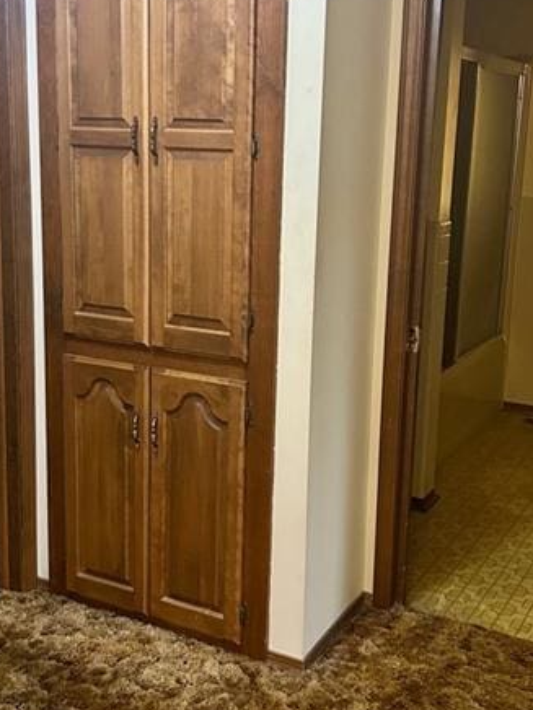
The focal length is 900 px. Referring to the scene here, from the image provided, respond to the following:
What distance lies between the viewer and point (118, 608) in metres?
2.84

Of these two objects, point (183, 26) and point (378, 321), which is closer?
point (183, 26)

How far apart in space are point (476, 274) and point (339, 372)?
2.03 metres

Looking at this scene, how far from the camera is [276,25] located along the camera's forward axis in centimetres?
223

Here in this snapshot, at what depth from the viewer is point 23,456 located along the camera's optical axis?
2876 mm

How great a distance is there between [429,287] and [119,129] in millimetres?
1347

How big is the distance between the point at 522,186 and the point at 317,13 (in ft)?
9.70

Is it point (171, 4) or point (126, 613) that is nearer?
point (171, 4)

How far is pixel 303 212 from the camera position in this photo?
2302mm

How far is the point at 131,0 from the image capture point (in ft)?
7.84

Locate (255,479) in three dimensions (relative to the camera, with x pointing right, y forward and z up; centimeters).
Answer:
(-3, 252, -34)

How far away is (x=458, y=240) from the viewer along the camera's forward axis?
399 centimetres

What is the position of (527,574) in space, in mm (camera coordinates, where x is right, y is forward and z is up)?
(920, 3250, -771)

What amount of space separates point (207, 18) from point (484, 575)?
2.10 m

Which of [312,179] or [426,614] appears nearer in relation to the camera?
[312,179]

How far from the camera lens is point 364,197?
2.56m

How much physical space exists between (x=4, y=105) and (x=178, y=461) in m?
1.16

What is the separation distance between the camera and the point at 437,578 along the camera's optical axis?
10.5ft

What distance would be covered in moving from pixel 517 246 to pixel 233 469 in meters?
2.95

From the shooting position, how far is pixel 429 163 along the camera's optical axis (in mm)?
2664

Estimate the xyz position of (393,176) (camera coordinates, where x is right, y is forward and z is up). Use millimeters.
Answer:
(374, 2647, 526)
